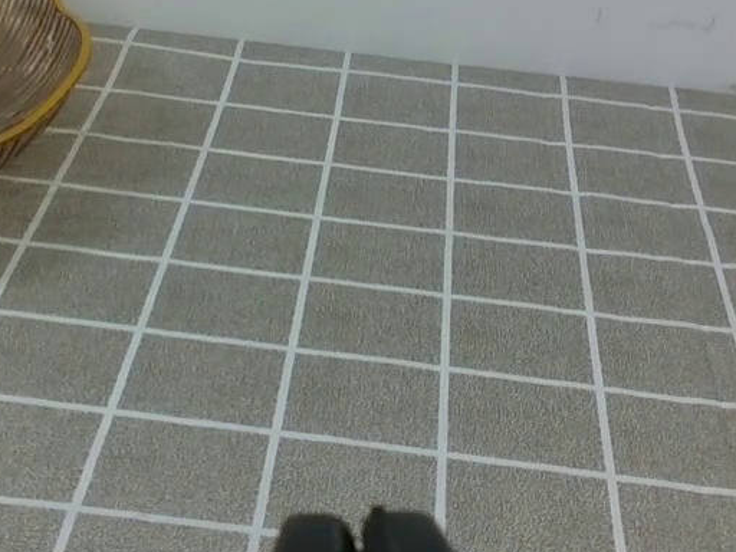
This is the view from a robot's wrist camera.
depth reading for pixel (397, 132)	52 cm
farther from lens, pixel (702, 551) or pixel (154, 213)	pixel (154, 213)
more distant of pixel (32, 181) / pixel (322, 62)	pixel (322, 62)
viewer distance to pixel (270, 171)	48 cm
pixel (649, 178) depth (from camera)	51 cm
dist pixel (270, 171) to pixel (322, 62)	10 cm
